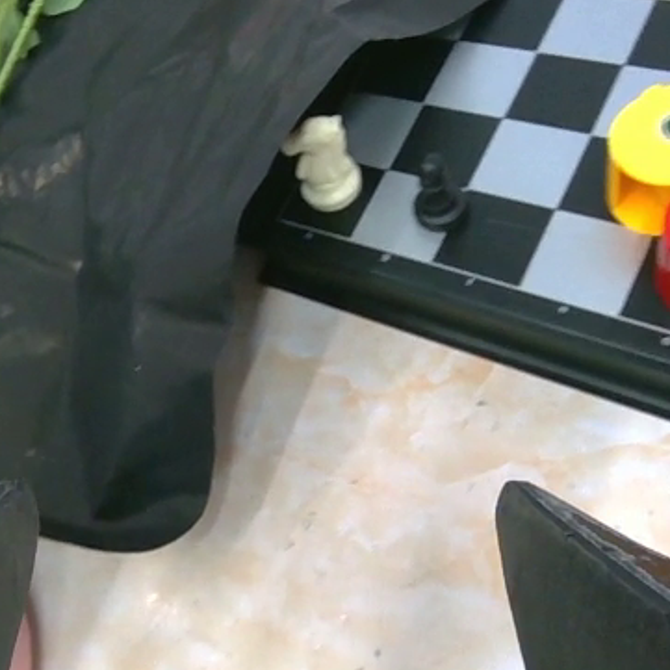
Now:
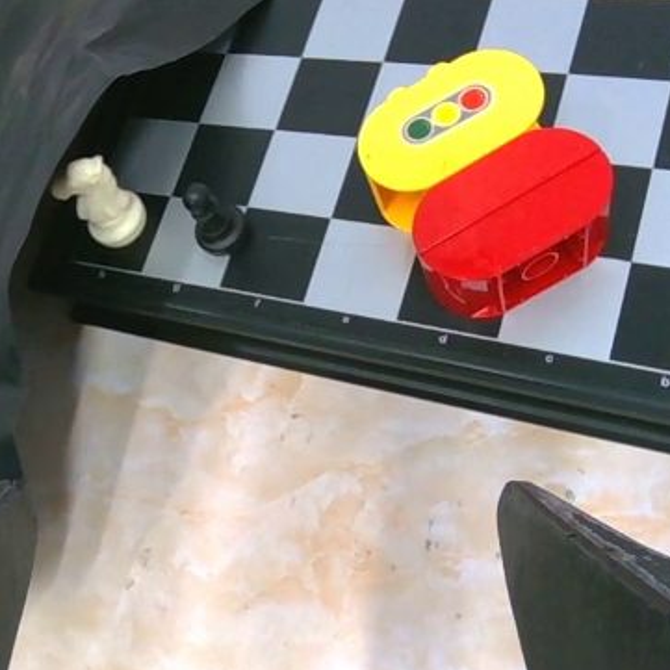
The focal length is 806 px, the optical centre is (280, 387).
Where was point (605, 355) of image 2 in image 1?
out of view
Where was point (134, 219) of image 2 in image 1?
[350, 186]
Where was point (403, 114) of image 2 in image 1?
[661, 110]
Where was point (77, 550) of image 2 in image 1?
[238, 503]
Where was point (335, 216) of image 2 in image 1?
[560, 207]
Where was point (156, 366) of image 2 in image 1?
[341, 336]
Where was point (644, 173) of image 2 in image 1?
out of view
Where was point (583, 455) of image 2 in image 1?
out of view
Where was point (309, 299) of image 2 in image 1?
[525, 285]
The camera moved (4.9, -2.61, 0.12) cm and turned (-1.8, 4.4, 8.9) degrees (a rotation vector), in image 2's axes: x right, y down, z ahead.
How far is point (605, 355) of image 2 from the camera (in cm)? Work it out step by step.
Match in image 1: out of view, so can't triangulate
Depth by eye ≈ 25.8 cm
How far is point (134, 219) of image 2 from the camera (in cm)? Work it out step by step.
Match in image 1: (350, 186)
Lens distortion: small
Corrected for the turn = (350, 186) rotated by (1.8, -4.4, -8.9) degrees = (254, 156)
Parallax in x = 254 − 134 = 120 px
Pixels from centre = 254 − 280 = -26 px
Depth = (focal length × move right − pixels from centre × move ahead) ÷ parallax = (806 × 4.9 − (-26) × 0.12) ÷ 120 = (3949.4 − (-3.12)) ÷ 120 = 3952.52 ÷ 120 = 32.9 cm
